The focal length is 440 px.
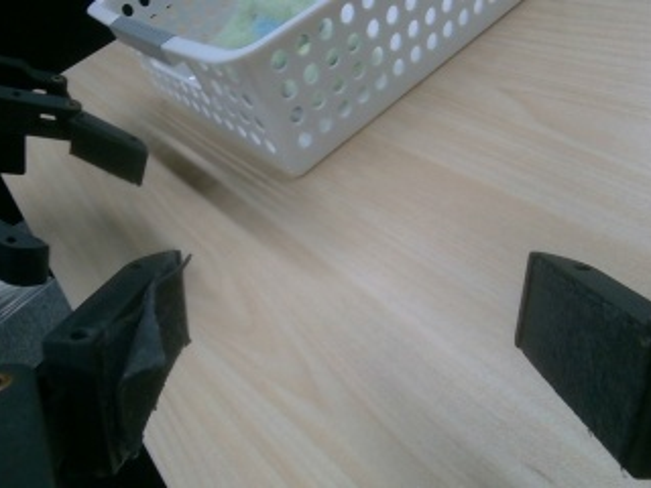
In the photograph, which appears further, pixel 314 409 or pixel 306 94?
pixel 306 94

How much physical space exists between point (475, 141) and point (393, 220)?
67 mm

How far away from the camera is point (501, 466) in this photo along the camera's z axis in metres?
0.141

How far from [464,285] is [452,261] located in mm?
14

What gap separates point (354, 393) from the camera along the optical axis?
0.553ft

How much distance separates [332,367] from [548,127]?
165 mm

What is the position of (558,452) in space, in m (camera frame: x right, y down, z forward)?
(0.072, 0.065, 0.139)

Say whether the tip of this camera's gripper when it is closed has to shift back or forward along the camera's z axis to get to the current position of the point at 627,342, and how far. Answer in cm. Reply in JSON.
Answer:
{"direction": "back", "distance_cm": 4.2}

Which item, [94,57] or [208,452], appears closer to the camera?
[208,452]

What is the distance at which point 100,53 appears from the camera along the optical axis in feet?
1.569

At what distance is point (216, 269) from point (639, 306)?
0.622 feet

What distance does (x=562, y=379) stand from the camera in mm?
87

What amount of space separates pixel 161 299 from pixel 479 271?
14.2 centimetres

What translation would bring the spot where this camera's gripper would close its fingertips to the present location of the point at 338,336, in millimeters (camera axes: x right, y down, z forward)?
(0, 32, 73)

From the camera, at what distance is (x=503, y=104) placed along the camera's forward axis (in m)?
0.251

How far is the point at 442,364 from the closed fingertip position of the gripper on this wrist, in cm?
7.7

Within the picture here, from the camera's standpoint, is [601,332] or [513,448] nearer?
[601,332]

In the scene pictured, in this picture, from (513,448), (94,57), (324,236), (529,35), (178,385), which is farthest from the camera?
(94,57)

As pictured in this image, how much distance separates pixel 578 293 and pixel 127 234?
0.820 ft

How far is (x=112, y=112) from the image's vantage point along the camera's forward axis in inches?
14.87

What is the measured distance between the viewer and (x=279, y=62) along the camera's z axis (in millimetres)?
209

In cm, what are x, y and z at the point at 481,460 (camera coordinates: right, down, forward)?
(5.0, 7.0, 14.3)

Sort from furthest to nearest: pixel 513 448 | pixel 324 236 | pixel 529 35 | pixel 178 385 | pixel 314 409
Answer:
pixel 529 35 → pixel 324 236 → pixel 178 385 → pixel 314 409 → pixel 513 448

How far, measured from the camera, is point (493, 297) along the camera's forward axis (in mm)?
179

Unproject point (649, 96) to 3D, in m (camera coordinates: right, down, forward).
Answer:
(0.162, -0.074, 0.225)

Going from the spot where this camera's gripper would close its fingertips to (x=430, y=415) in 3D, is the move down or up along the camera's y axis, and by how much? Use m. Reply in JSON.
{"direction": "down", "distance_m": 0.054}

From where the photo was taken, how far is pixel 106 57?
464 millimetres
